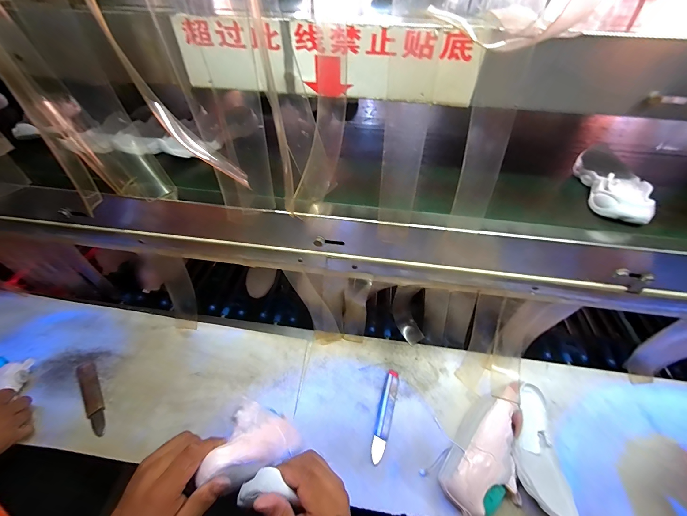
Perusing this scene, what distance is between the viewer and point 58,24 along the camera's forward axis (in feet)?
1.511

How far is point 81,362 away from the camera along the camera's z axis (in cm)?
62.0

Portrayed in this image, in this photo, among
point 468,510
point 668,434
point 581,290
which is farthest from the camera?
point 668,434

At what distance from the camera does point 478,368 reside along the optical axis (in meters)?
0.601

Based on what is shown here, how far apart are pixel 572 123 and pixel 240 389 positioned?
50.86 inches

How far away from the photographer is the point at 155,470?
1.091ft

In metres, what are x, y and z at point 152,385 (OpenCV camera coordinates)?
(-0.385, 0.256, 0.594)

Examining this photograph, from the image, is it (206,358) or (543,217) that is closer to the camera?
(543,217)

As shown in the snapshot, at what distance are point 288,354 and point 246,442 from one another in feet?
0.846

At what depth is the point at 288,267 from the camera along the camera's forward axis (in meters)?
0.563

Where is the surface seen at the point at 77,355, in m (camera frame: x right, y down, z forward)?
(-0.574, 0.211, 0.634)

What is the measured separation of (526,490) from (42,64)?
1032 millimetres

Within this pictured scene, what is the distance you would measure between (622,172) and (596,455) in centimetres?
50.7

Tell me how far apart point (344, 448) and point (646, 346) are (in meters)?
0.616

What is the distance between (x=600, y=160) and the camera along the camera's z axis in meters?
0.562

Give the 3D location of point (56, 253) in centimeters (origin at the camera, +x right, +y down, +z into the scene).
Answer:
(-65.9, -1.1, 67.5)

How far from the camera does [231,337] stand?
0.672 m

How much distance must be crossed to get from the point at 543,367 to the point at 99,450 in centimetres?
87.6

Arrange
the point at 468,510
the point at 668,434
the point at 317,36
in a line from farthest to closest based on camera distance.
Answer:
the point at 668,434 → the point at 468,510 → the point at 317,36

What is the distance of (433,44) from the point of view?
0.370 m

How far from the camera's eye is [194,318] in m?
0.688

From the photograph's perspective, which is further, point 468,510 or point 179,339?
point 179,339

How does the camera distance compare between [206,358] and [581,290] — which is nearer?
[581,290]
